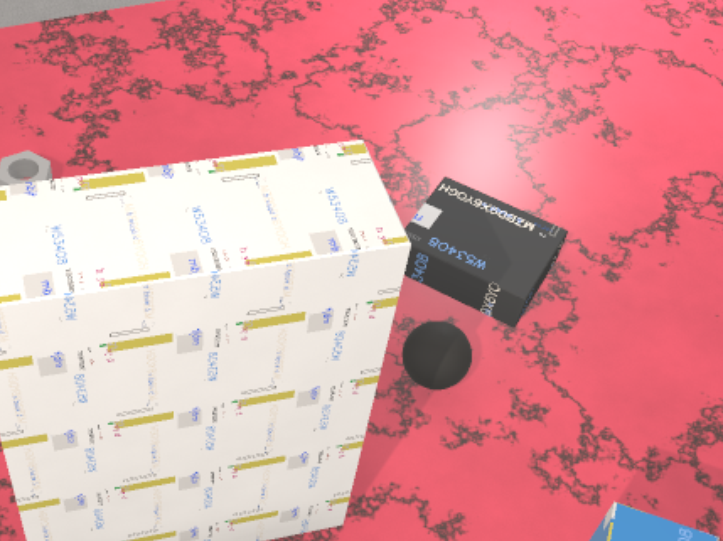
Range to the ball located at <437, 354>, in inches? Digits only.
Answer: 23.0
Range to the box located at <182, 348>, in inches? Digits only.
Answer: 15.4
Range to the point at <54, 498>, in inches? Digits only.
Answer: 17.4
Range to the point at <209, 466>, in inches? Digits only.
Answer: 18.1
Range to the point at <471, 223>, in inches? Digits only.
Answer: 26.4
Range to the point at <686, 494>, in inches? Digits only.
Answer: 23.1
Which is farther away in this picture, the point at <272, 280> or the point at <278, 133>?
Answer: point at <278, 133>
